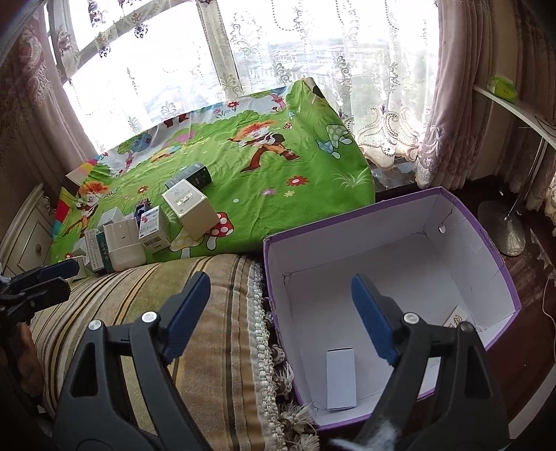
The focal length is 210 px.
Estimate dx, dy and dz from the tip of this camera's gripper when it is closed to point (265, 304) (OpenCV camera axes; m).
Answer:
(-0.018, 0.059, 0.087)

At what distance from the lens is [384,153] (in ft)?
3.129

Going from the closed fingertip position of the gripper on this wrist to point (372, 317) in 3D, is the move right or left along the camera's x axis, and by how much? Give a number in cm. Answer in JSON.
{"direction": "right", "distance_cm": 4.0}

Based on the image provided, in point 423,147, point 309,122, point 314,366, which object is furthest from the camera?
point 423,147

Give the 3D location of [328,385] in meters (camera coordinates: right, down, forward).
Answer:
(0.056, 0.205, 0.191)

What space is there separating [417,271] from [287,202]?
0.820ft

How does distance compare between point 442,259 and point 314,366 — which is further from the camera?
point 442,259

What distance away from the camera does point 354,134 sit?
90.2 cm

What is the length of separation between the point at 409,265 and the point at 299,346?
22.2cm

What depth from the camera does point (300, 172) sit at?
36.9 cm

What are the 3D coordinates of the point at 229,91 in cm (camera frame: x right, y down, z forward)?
(-19.3, -45.7, 67.8)

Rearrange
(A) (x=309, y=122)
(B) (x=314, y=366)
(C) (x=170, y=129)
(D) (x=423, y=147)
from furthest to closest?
(D) (x=423, y=147) → (C) (x=170, y=129) → (A) (x=309, y=122) → (B) (x=314, y=366)

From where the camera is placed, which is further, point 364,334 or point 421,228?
point 421,228

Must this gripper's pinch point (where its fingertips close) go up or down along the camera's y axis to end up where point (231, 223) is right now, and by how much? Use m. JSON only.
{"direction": "up", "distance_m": 0.024}

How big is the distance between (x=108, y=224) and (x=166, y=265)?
0.524 feet

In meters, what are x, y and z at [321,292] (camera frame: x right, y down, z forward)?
(0.061, 0.119, 0.309)

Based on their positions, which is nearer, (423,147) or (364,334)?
(364,334)

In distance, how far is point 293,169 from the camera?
0.381 metres

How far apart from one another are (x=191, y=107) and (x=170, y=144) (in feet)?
0.602

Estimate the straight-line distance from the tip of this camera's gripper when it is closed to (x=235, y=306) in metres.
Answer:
0.079

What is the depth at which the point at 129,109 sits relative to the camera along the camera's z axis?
61.8 cm

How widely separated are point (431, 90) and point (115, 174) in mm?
1364

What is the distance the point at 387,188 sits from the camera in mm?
1049

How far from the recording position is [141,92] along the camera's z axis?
0.593 meters

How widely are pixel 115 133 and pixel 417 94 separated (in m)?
1.349

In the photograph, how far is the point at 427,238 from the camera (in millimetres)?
336

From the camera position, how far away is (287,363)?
0.163 meters
